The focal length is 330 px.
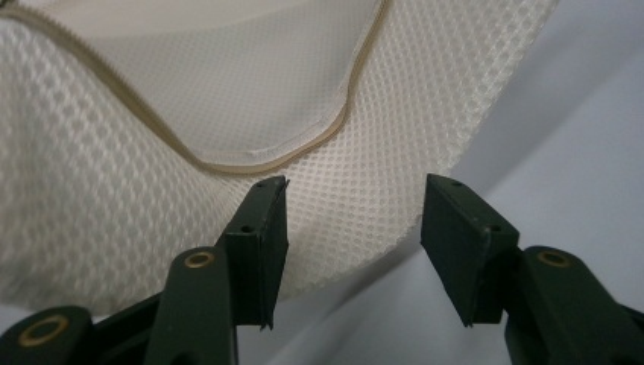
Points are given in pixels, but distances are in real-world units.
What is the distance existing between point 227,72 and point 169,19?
4.05 inches

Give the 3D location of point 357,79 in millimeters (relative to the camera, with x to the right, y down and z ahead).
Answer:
(17, -51, 163)

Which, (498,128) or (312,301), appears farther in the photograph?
(498,128)

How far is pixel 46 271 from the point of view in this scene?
0.068 m

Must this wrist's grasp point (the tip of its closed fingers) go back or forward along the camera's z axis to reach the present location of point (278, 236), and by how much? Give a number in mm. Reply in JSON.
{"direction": "back", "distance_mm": 26}

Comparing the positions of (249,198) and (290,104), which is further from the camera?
(290,104)

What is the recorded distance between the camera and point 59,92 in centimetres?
6.7

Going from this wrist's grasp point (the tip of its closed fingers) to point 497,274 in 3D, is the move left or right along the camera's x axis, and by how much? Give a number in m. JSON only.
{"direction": "right", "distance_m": 0.027}

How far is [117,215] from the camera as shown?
0.075m

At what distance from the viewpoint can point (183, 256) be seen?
0.217ft

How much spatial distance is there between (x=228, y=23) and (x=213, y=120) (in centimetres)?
10.2

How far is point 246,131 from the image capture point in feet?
0.569

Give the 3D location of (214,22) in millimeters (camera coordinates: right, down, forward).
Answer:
(-80, -120, 245)

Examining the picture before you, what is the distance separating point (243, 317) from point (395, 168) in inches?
2.90

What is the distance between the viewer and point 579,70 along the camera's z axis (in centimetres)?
16.8

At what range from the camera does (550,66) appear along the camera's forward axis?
0.565ft

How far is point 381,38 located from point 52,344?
15.5cm

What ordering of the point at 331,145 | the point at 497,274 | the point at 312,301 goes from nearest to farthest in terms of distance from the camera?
the point at 497,274 < the point at 312,301 < the point at 331,145

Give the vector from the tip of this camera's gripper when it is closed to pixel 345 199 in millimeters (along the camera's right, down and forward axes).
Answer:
(-1, -1, 3)

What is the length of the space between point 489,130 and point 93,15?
0.322 m

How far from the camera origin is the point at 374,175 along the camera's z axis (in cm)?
12.2

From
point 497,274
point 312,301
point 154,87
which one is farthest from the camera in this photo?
point 154,87

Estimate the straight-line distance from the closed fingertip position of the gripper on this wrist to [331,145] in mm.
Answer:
39

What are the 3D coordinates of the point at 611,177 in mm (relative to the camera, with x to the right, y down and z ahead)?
(117, -2, 133)

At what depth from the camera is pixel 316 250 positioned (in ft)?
0.343

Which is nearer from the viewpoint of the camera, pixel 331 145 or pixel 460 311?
pixel 460 311
